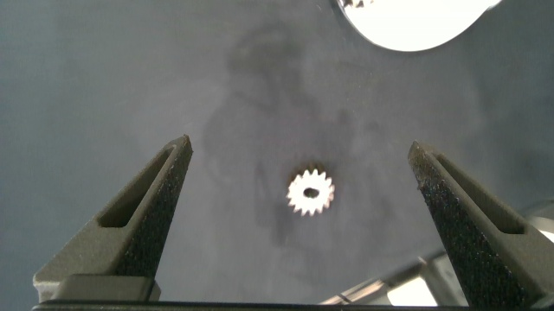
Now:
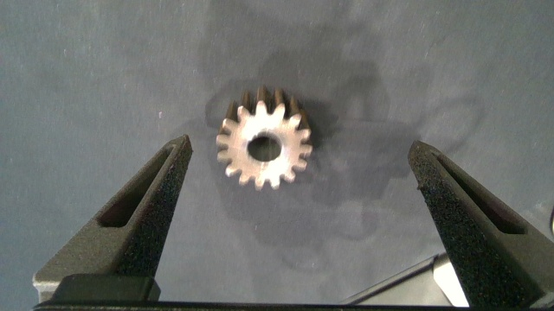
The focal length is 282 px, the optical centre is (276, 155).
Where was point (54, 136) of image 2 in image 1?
[192, 169]
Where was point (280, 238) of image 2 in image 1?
[300, 249]
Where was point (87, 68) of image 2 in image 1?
[226, 139]
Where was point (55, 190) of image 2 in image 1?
hidden
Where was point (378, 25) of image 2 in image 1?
[371, 141]
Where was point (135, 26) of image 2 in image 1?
[257, 124]
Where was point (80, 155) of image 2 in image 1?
[201, 182]
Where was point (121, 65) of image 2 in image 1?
[243, 140]
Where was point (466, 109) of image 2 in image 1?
[411, 186]
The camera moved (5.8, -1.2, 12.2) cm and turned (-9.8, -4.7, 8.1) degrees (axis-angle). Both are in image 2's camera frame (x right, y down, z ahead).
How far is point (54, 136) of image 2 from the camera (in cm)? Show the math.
Same point in image 1: (192, 169)
Lens distortion: small
Corrected for the turn = (192, 169) rotated by (9.8, 4.7, -8.1) degrees = (216, 131)
Disparity in x = 216 - 54 = 162 px
Pixels from centre = 216 - 276 = -60 px
Depth = (focal length * move right - pixels from centre * move ahead) / disparity = (282 * 5.8 - (-60) * 12.2) / 162 = (1635.6 - (-732)) / 162 = 2367.6 / 162 = 14.6 cm
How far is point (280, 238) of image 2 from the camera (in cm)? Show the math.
Same point in image 1: (300, 249)
Lens distortion: small
Corrected for the turn = (300, 249) rotated by (9.8, 4.7, -8.1) degrees = (331, 193)
Disparity in x = 331 - 280 = 51 px
Pixels from centre = 331 - 276 = 55 px
Depth = (focal length * move right - pixels from centre * move ahead) / disparity = (282 * 5.8 - 55 * 12.2) / 51 = (1635.6 - 671) / 51 = 964.6 / 51 = 18.9 cm
